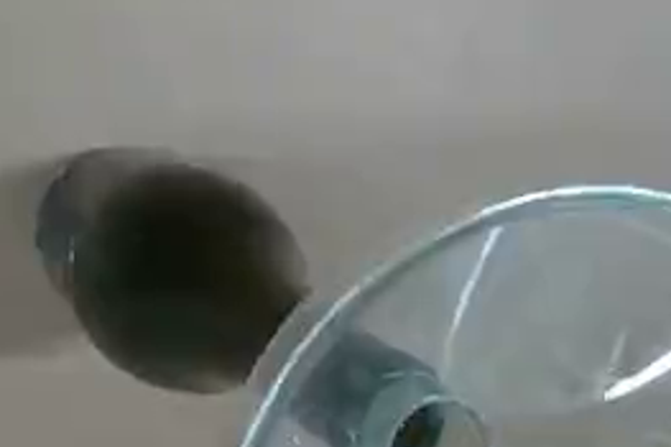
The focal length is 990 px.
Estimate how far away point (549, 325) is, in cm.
17.4
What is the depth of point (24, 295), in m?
0.48
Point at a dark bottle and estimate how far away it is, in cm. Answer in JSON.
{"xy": [174, 269], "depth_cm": 33.3}
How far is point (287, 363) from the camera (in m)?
0.14
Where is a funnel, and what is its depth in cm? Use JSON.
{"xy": [608, 432], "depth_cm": 18.3}
